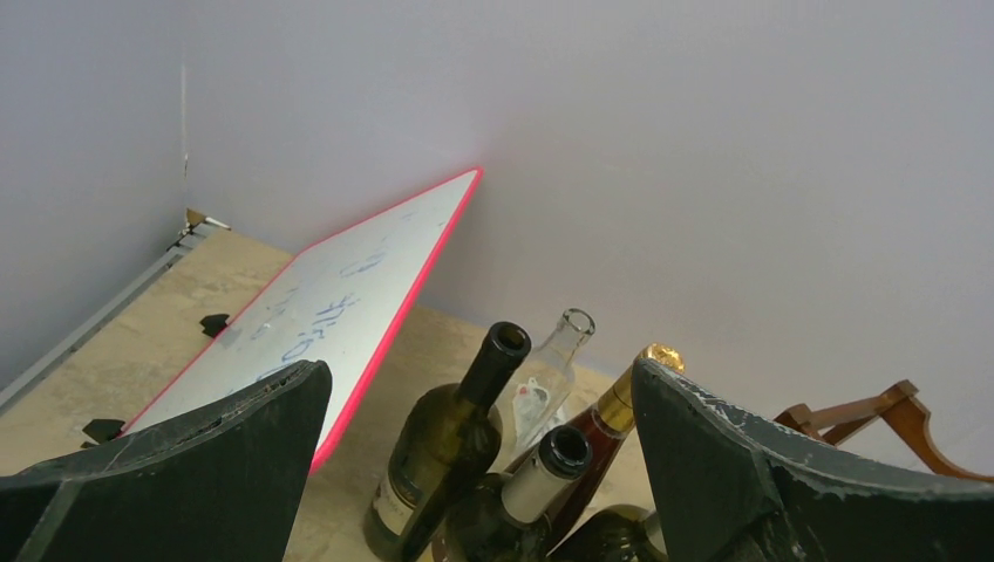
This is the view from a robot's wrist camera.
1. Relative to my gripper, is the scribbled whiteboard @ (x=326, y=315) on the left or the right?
My answer: left.
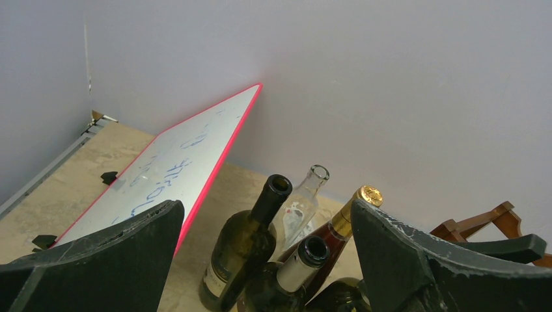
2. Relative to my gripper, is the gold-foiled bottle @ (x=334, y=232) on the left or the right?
My answer: right.
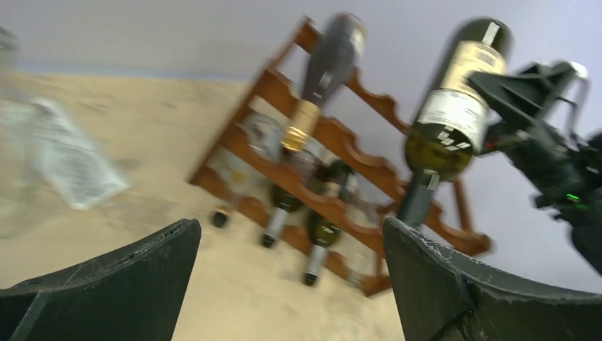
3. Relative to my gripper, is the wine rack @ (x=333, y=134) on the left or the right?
My answer: right.
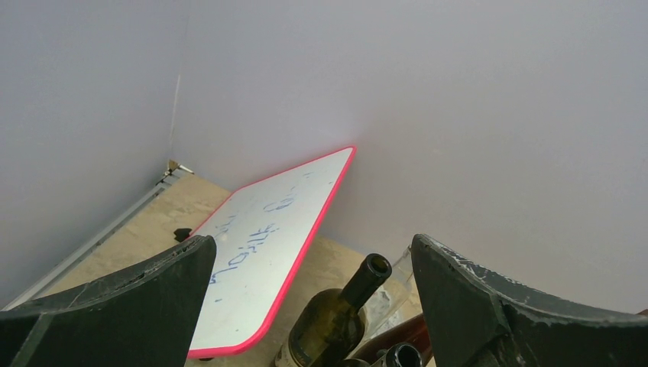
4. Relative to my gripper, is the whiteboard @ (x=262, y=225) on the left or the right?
My answer: left.
